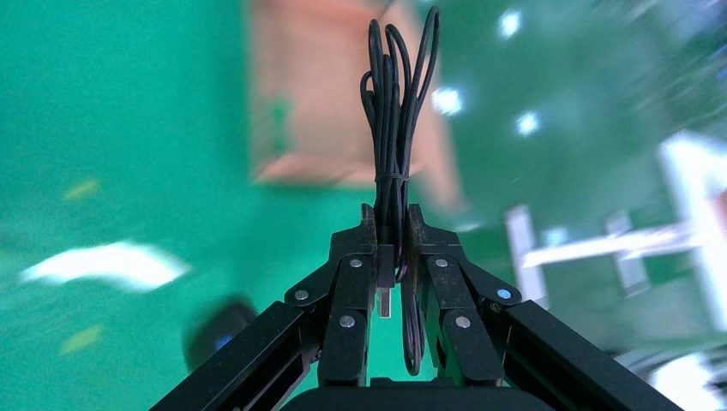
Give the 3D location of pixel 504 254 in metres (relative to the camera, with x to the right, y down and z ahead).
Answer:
(0.230, 0.075, 0.620)

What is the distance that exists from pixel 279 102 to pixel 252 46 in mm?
77

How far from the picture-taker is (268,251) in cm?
40.8

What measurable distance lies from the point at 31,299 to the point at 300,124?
0.311 metres

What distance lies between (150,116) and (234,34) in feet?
0.500

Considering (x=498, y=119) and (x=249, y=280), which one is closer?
(x=249, y=280)

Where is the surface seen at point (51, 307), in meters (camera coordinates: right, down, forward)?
(-0.255, 0.080, 0.301)

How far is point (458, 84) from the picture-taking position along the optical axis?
674 mm

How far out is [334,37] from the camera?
537 millimetres

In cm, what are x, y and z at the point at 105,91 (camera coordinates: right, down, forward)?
(-25.5, -11.6, 36.2)

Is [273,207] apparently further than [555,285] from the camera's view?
No

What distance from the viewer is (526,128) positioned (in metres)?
0.761

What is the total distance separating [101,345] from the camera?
12.30 inches

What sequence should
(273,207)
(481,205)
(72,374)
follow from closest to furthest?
1. (72,374)
2. (273,207)
3. (481,205)

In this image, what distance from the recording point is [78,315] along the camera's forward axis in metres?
0.309

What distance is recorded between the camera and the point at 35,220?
1.014 feet

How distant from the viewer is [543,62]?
88.6 centimetres

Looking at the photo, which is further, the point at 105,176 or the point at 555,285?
the point at 555,285

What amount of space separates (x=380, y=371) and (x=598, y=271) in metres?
0.576

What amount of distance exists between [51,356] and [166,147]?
0.205 meters

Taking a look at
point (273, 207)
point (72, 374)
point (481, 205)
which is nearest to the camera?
point (72, 374)

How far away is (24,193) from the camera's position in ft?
1.018

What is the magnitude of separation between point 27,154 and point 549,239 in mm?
752
